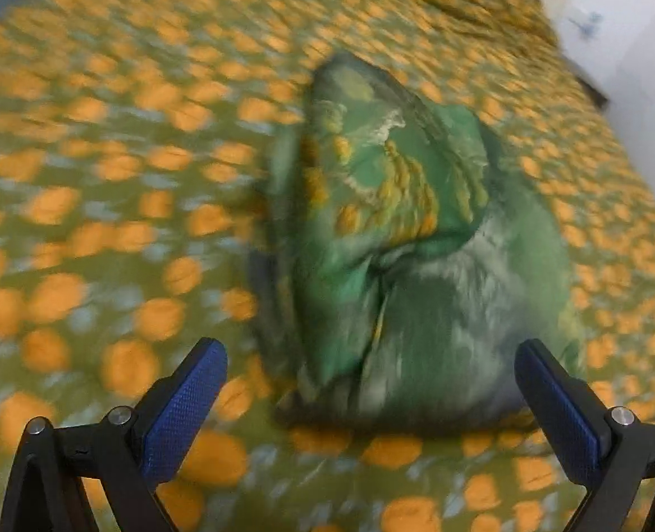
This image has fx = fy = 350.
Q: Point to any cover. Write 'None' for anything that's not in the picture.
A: column 90, row 207
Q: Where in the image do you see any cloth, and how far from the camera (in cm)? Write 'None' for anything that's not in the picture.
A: column 404, row 241, 17.4 centimetres
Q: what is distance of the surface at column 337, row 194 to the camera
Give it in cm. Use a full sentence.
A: The image puts the surface at column 337, row 194 at a depth of 17.1 centimetres.
